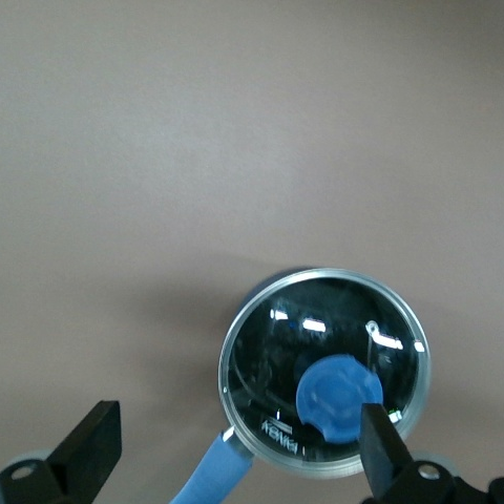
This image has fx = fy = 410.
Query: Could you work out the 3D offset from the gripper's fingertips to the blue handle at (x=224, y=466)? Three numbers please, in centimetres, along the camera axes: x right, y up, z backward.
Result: [-2.5, -10.9, -16.5]
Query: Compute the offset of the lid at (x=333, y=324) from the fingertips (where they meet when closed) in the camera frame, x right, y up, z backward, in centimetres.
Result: [7.1, -0.1, -21.5]
